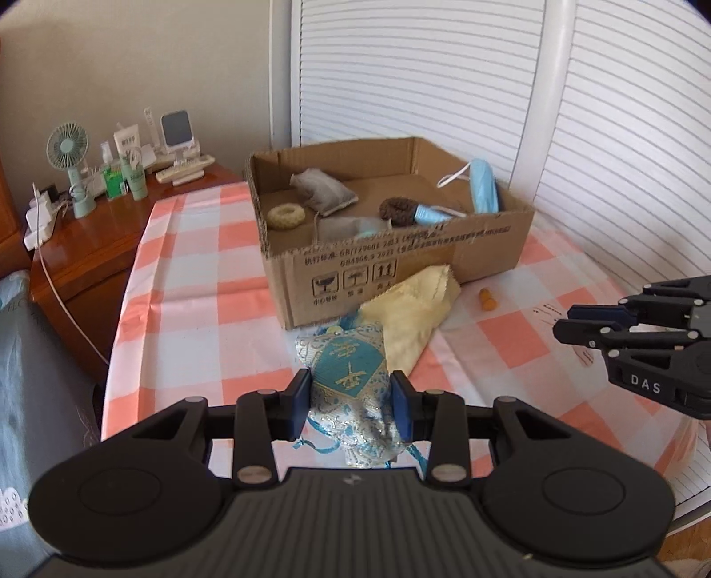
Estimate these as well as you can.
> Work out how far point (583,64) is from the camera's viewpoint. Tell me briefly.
Looking through the camera, point (583,64) is about 12.0 inches away.
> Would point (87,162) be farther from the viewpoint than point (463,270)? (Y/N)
Y
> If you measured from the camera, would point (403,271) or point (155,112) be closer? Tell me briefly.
Measured from the camera, the closer of point (403,271) and point (155,112) is point (403,271).
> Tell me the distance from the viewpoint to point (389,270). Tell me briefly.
Along the camera's viewing axis, point (389,270) is 10.3 inches out.
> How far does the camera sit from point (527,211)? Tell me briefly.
The range from the camera to point (527,211) is 10.8 inches.
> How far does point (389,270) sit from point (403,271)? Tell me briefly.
Point (403,271) and point (389,270) are 0.5 inches apart.
